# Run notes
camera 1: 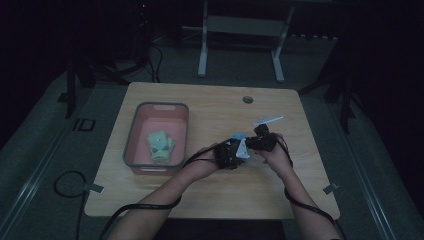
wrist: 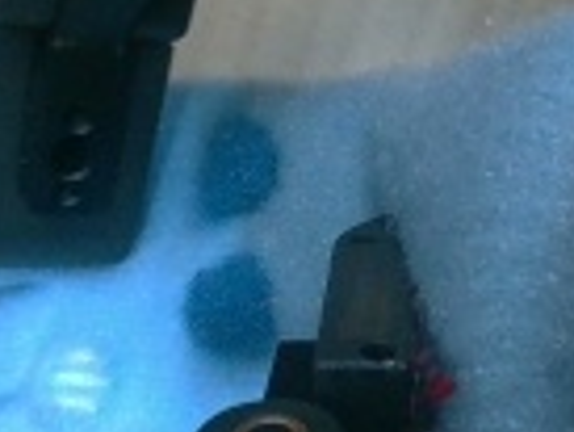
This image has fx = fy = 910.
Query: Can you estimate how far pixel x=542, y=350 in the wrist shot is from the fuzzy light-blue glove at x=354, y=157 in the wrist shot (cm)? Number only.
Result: 4.1
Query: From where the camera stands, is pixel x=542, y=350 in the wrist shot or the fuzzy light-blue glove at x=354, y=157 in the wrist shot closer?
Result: pixel x=542, y=350 in the wrist shot
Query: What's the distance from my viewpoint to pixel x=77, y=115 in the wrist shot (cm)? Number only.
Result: 11.5
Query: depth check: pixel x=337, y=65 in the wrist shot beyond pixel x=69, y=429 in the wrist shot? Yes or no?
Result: Yes
